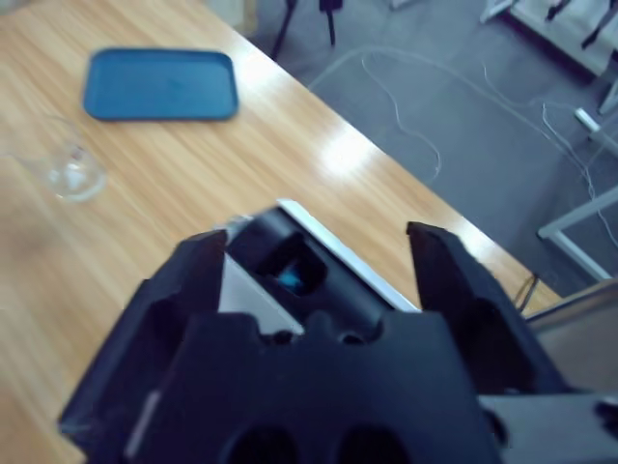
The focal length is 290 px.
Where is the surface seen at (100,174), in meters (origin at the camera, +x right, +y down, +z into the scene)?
(-0.305, -0.100, 0.403)

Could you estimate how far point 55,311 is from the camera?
0.324 m

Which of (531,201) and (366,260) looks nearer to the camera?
(366,260)

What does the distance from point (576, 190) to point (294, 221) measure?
2438mm

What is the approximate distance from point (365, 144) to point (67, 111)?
490mm

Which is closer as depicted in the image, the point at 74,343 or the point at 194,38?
the point at 74,343

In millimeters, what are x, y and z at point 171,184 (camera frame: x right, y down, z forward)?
(-214, -90, 421)

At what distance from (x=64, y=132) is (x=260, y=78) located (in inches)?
13.16

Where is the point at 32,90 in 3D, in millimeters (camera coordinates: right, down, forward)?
(-454, -247, 437)

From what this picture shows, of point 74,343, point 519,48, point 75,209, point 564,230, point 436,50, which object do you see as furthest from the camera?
point 519,48

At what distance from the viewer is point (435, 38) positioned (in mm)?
2289

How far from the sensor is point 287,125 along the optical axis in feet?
1.694

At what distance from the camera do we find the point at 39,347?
306 millimetres

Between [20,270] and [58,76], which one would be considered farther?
[58,76]

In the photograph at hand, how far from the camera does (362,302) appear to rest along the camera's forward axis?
0.173 m

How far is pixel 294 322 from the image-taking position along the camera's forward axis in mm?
160

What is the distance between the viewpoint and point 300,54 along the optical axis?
5.995ft

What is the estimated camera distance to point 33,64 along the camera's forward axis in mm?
457

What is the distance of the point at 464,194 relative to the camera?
163.1 centimetres

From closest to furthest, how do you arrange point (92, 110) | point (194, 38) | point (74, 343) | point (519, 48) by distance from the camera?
1. point (74, 343)
2. point (92, 110)
3. point (194, 38)
4. point (519, 48)

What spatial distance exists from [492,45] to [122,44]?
303.7cm

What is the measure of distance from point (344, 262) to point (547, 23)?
152.97 inches

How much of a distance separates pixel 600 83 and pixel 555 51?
1.698 ft
